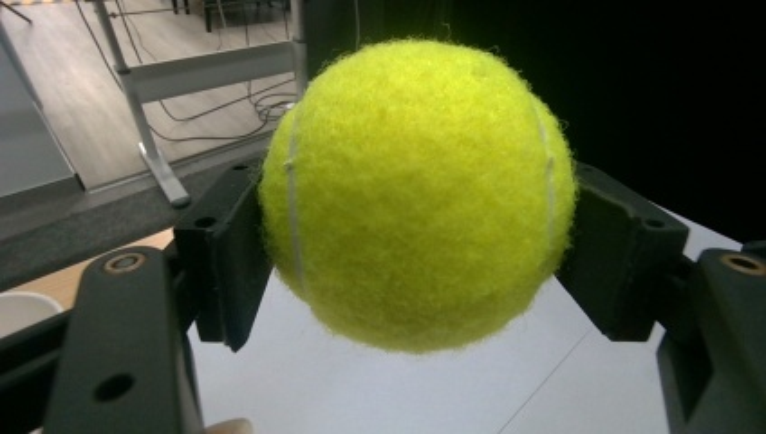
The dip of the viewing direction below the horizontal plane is 38°.
